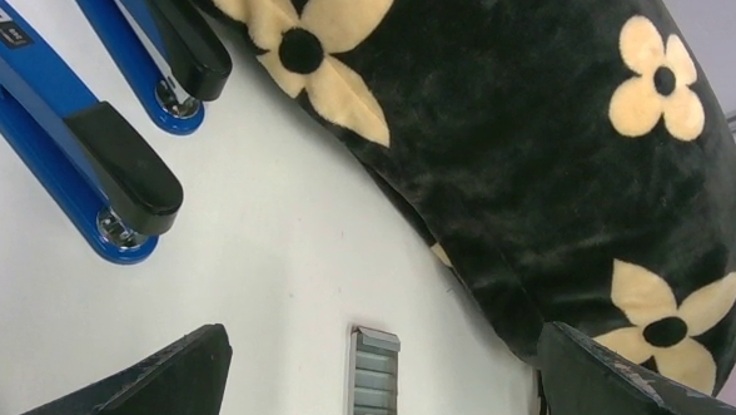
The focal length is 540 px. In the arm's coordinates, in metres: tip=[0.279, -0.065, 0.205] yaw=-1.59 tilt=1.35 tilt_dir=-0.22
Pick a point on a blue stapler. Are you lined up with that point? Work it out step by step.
Blue stapler: at (95, 166)
Where the gripper would land if lowered vertically: (144, 406)
Error right in the image ≈ -0.056 m
Error up in the image ≈ 0.101 m
Image right, in the arm's axes = (cos(yaw), sin(yaw)) = (cos(-1.59), sin(-1.59)) = (-0.019, -1.000)
Image up, in the arm's axes = (-sin(yaw), cos(yaw)) = (1.000, -0.019)
Move = error right × image right + error up × image up = -0.056 × (-0.019, -1.000) + 0.101 × (1.000, -0.019) = (0.102, 0.054) m
Goal = tip + move = (0.279, -0.065) + (0.102, 0.054) = (0.381, -0.011) m
Length of the move = √(0.102² + 0.054²) = 0.115 m
Lined up (within 0.02 m)? 0.115 ≥ 0.02, so no
